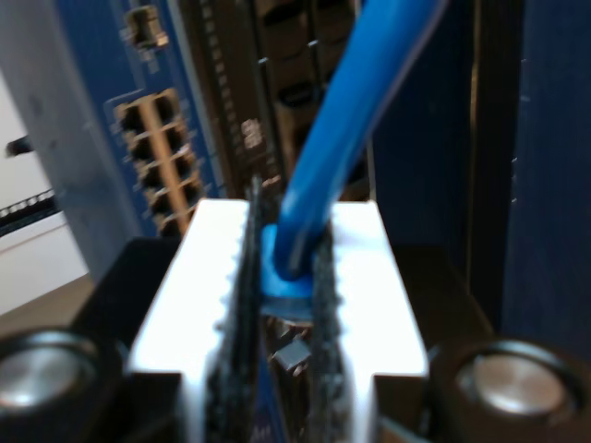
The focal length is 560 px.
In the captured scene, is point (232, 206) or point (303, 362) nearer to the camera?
point (232, 206)

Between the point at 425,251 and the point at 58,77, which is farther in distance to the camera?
the point at 58,77

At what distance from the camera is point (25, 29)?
25.9 cm

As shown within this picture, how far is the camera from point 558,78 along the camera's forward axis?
348 mm

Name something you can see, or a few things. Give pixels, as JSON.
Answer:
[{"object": "cable", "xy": [356, 119]}]

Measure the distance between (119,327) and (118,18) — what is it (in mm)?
177

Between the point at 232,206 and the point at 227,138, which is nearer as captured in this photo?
the point at 232,206

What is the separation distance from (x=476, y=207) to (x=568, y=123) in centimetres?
8.4

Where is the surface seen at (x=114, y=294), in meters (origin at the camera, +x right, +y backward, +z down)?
(-0.026, -0.078, 0.010)

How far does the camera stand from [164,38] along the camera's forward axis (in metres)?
0.227

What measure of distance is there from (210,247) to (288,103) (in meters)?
0.181

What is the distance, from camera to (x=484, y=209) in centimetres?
41.1

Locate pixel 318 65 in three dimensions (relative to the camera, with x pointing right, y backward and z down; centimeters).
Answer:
(0.7, -26.2, -7.2)

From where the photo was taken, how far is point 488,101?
0.367 meters

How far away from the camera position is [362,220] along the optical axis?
3.87 inches

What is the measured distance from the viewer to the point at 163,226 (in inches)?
10.30

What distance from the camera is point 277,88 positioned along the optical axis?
0.833 ft

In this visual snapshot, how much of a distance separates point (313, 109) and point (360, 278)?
196 mm
